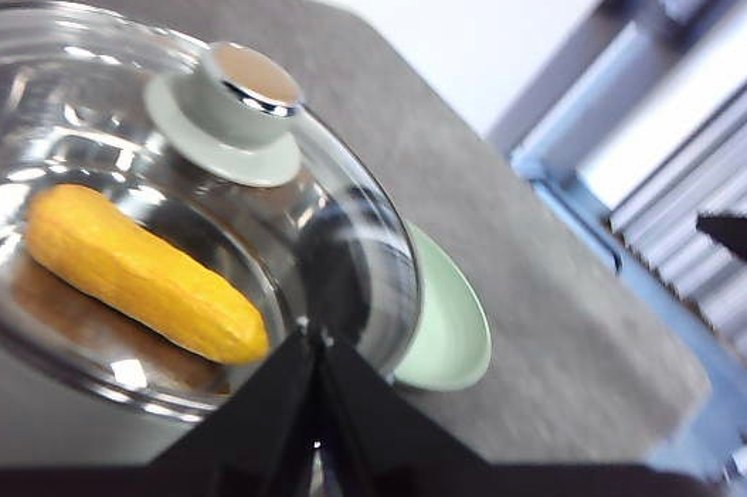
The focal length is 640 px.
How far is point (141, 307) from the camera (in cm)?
31.4
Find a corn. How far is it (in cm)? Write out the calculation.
Location: (141, 271)
Edges: (124, 313), (171, 243)
Apparent span = sqrt((171 - 124)**2 + (313 - 243)**2) = 84 px
True span ~ 4.1 cm
Depth = focal length * true span / apparent span = 640 * 4.1 / 84 = 31.2 cm
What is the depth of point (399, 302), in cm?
31.9
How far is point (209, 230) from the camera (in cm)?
40.2
